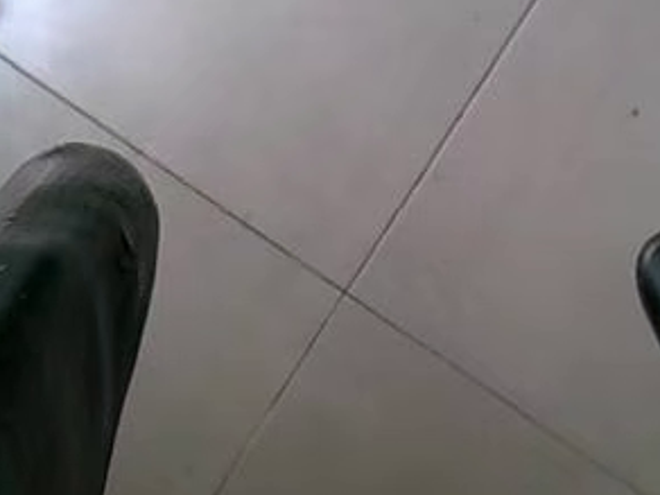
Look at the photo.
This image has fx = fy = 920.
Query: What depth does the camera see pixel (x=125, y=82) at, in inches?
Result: Around 27.8 inches.
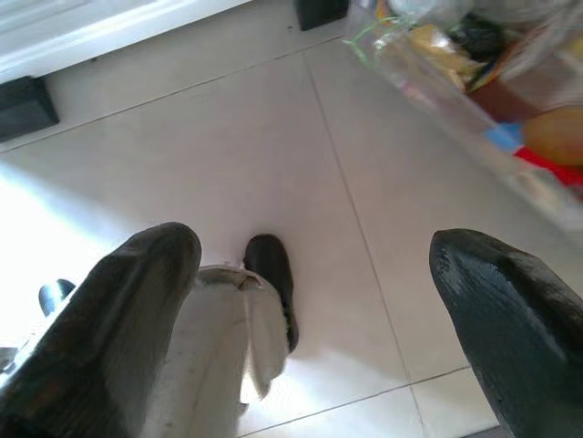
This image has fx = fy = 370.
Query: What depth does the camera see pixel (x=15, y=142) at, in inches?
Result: Around 25.6 inches.
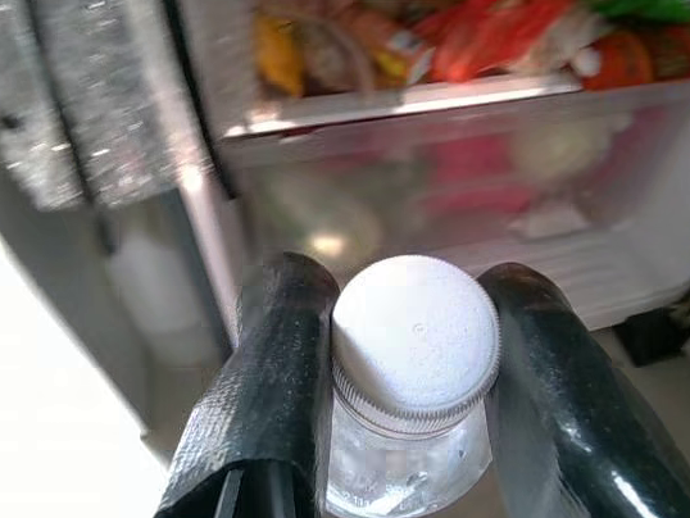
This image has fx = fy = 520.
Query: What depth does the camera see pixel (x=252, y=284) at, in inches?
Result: Around 3.6 inches.
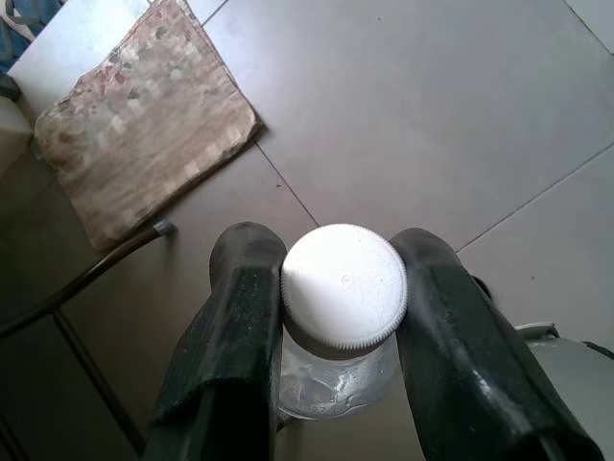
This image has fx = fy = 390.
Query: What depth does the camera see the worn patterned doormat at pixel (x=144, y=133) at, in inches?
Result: Around 28.6 inches.
